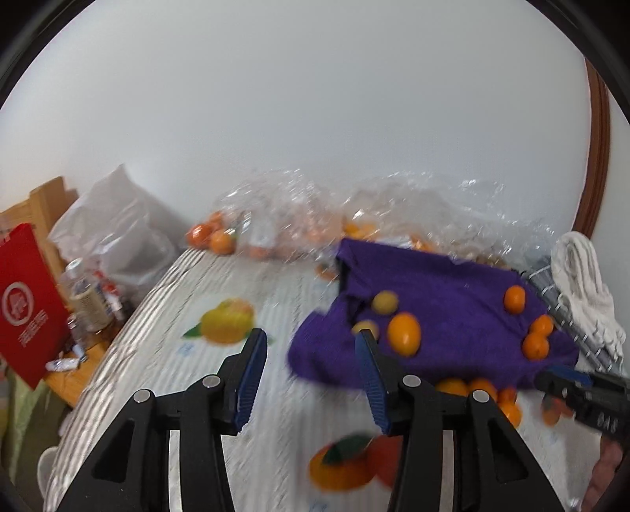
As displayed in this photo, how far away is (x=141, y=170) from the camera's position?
38.4 centimetres

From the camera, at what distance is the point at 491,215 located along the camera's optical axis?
336mm

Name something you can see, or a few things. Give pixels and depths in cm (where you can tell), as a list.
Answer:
- towel (445, 311): 26.6 cm
- red box (24, 303)
- oval fruit (404, 334): 20.0 cm

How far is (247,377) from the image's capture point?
8.0 cm

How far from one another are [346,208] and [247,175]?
0.611 ft

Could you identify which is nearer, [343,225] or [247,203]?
[247,203]

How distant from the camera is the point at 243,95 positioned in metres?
0.315

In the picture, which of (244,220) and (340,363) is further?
(244,220)

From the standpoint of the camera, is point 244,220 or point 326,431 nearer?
point 326,431

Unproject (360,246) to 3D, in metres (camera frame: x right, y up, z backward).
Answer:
(0.067, 0.037, -0.328)

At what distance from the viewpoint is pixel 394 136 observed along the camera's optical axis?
1.130 feet

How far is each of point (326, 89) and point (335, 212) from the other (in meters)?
0.211

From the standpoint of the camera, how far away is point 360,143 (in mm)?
357

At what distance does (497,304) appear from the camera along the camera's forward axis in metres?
0.280

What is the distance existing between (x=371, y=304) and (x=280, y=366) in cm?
11.9

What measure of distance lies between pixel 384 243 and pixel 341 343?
20.1cm

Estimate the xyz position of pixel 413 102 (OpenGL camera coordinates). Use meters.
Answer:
(0.171, 0.287, -0.306)

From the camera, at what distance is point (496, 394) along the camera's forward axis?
0.513 feet
